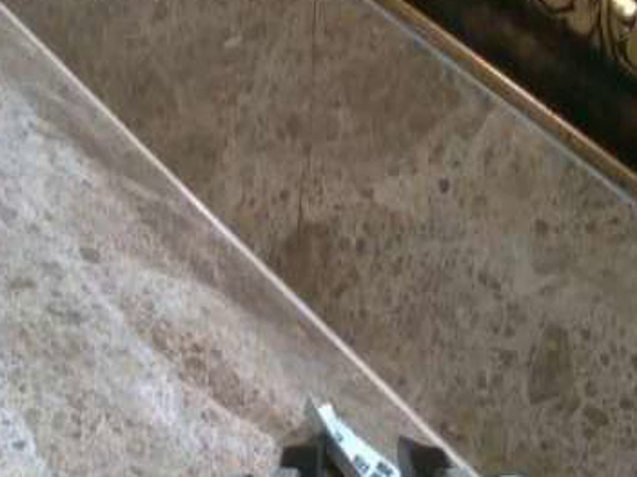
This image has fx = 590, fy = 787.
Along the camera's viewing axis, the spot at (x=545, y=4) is 25.0 cm out.
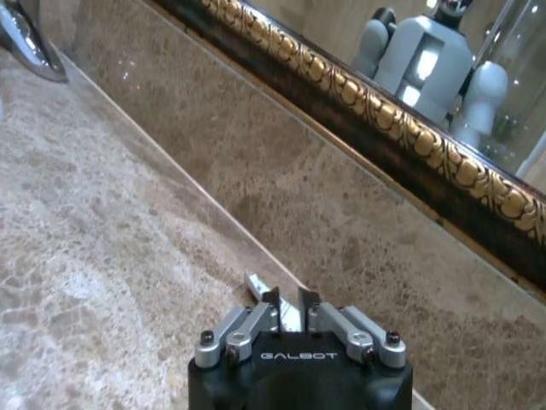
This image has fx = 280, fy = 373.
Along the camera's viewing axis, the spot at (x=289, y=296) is 30.9 cm out.
